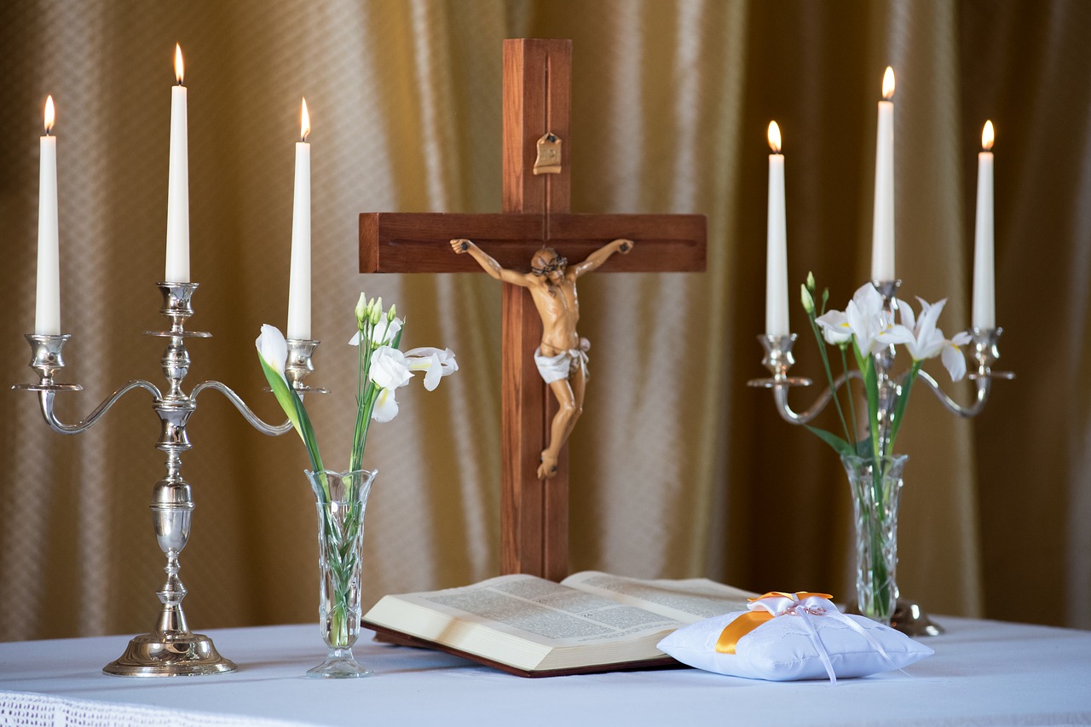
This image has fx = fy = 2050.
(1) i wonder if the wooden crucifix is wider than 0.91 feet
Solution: Yes.
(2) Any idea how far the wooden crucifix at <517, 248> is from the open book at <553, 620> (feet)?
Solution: That's roughly 1.5 feet.
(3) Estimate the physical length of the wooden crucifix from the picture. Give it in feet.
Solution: About 1.9 feet, I think.
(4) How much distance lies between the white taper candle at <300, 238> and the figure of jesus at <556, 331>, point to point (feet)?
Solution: My estimate is 1.2 feet.
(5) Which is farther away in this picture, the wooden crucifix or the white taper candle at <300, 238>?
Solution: The wooden crucifix, it's more distant.
